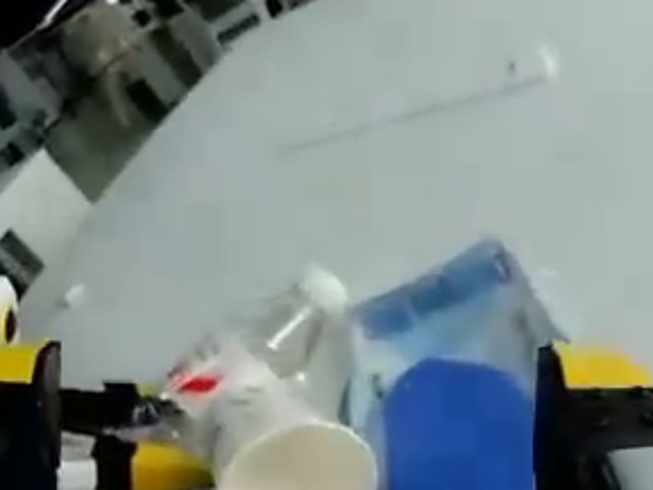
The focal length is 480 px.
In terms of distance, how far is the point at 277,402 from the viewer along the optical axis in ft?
0.678

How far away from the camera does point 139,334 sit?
0.424 m

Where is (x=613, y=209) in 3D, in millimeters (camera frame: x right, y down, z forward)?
(168, -12, 247)

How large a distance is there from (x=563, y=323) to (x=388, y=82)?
1.201ft

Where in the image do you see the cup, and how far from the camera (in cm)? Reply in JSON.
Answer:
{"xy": [295, 482], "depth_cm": 18.0}

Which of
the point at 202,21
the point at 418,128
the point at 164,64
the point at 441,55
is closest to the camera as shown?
the point at 418,128

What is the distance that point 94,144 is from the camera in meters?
4.417

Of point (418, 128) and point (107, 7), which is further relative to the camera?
point (107, 7)

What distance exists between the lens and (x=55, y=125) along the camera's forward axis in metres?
4.399

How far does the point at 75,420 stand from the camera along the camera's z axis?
0.265 meters

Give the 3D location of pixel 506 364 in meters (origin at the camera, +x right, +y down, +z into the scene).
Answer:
(0.086, 0.060, 0.217)

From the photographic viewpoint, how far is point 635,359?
0.188 m

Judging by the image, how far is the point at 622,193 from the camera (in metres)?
0.249

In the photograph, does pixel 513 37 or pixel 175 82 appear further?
pixel 175 82

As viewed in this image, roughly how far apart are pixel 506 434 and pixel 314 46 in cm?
70.3

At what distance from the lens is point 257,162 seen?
551 mm

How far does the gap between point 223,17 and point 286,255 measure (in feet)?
9.783

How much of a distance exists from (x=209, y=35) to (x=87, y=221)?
2715 mm
